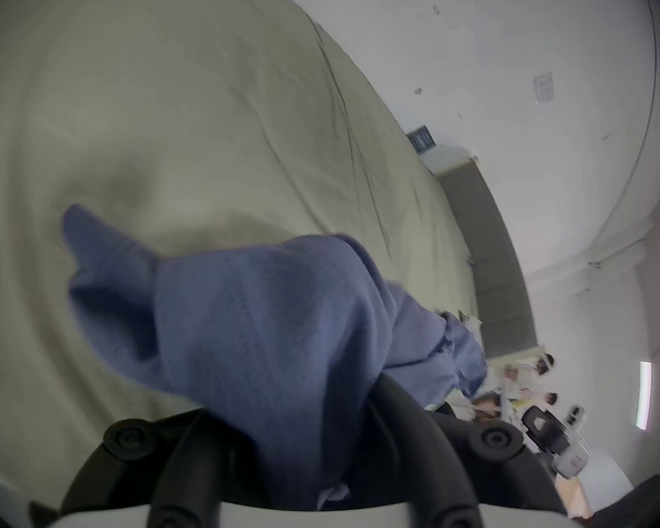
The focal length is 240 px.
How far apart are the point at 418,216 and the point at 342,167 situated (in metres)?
0.31

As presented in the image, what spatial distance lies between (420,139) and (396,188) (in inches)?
43.78

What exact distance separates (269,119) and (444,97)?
4.114 feet

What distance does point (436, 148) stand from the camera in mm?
1340

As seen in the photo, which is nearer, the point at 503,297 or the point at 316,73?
the point at 316,73

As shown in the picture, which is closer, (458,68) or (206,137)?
(206,137)

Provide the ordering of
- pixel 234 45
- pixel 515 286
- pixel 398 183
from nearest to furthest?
1. pixel 234 45
2. pixel 398 183
3. pixel 515 286

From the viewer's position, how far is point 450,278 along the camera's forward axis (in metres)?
0.61

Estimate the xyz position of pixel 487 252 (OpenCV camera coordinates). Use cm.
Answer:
(81.0, -4.1, 104.2)

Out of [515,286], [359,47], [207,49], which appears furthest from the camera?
[515,286]

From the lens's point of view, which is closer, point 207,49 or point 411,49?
point 207,49

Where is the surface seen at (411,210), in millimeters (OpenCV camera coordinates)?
(171, -108, 467)

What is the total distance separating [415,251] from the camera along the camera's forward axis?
1.320 ft

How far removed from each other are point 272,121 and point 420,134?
1.30m

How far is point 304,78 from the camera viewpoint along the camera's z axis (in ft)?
0.90

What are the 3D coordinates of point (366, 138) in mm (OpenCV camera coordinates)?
(68, -226, 383)

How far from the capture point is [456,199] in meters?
1.20

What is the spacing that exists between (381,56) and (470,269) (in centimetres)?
110.7

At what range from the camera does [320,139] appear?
246mm

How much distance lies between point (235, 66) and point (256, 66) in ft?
0.13

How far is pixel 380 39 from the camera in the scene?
27.42 inches

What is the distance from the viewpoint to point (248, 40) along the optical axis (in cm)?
18.5

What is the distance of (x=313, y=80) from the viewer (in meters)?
0.30
